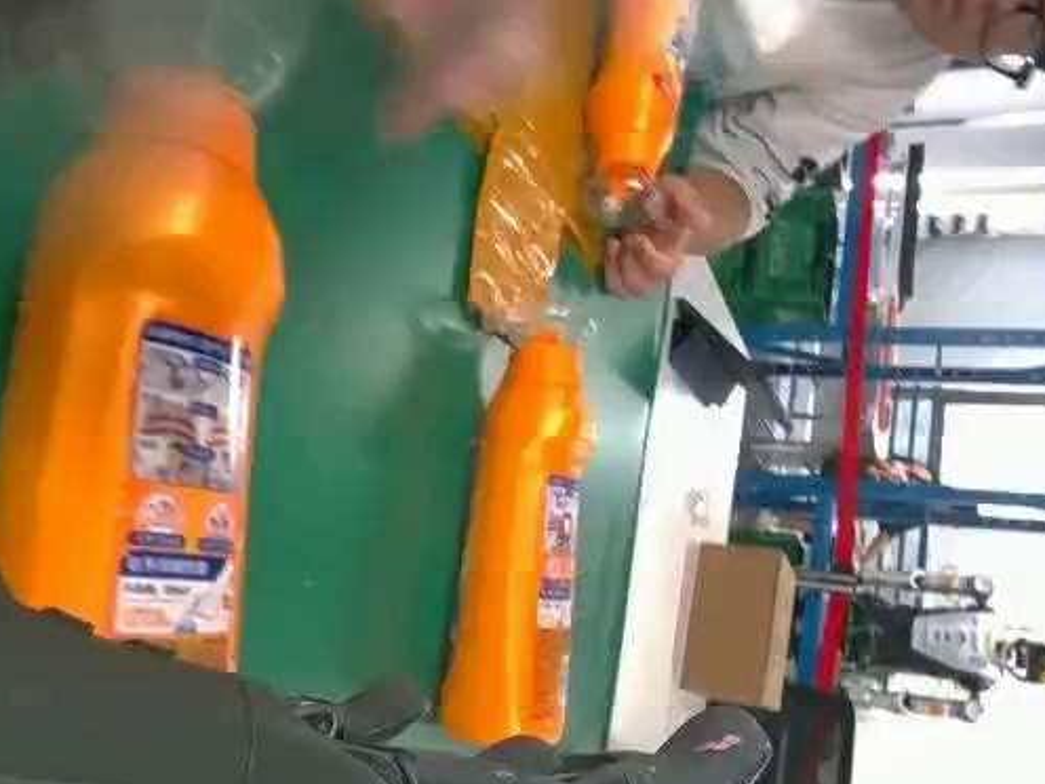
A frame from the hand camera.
For the brown cardboard box at (744, 589) to end up at the orange bottle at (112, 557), does it shift right or left? Return JSON. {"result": "left"}
Moving the label toward the brown cardboard box at (744, 589): up or down, as seen in the picture? Return JSON. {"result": "down"}
From the camera's view, to reach the brown cardboard box at (744, 589), which way must the label travel horizontally? Return JSON. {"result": "right"}
With the gripper fingers opening to 2 cm, is the label too wide to fit between them? Return JSON. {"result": true}
